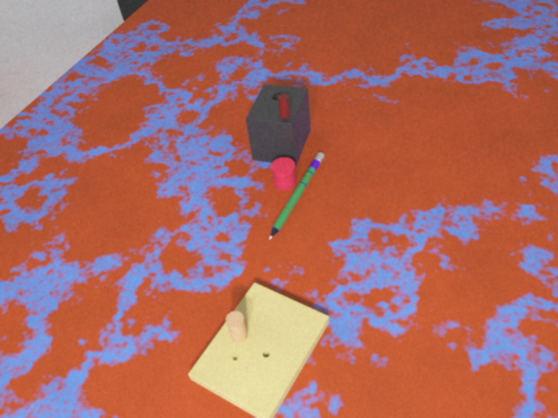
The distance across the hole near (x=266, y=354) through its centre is 0.6 cm.
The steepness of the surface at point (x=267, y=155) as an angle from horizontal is 90 deg.
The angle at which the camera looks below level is 47 deg.
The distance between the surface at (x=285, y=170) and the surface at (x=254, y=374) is 22.1 cm.
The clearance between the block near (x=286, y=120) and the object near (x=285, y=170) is 1.4 cm.
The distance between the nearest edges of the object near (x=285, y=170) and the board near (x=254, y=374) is 12.8 cm.
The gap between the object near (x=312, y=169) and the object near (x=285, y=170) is 0.5 cm.
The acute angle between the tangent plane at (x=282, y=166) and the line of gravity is 90 deg.
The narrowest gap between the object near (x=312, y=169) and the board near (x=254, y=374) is 5.6 cm.
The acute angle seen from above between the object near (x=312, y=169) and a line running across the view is 64 deg.
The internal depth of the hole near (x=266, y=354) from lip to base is 0.7 cm.
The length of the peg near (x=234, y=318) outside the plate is 2.7 cm.
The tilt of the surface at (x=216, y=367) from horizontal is 0 deg.
